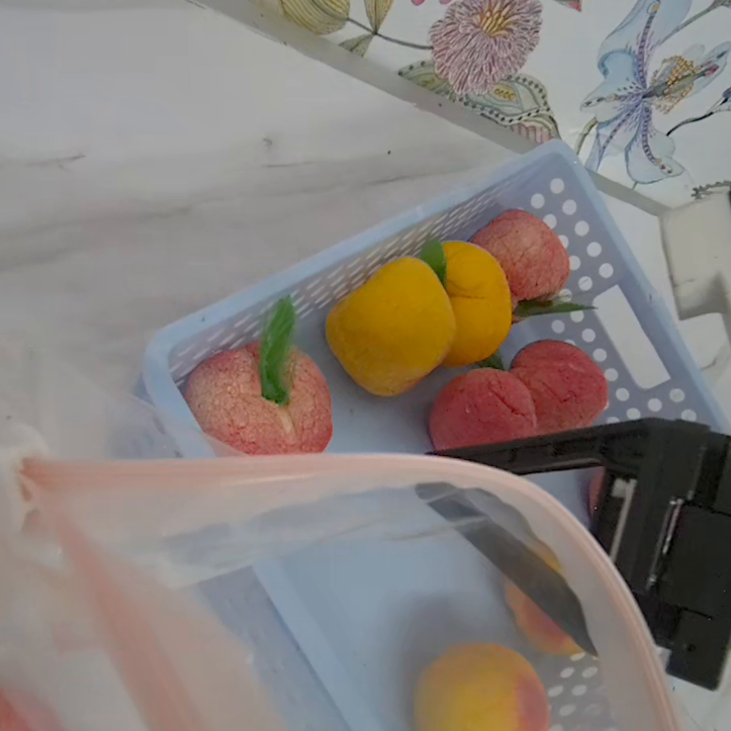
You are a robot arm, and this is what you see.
the yellow fruit at pixel [388, 328] grip opening ... 6.0 cm
